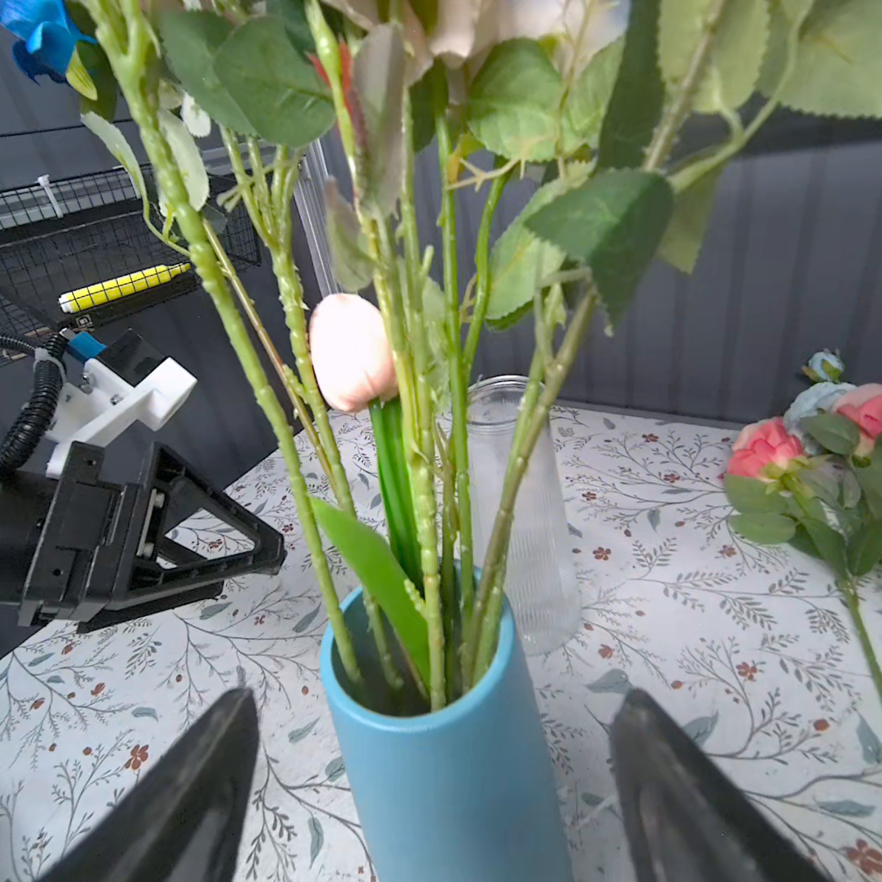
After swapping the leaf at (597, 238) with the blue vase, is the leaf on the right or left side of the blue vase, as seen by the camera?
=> left
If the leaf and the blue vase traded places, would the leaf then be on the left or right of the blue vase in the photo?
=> left
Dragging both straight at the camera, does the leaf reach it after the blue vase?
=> no
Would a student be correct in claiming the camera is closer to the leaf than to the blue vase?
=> yes
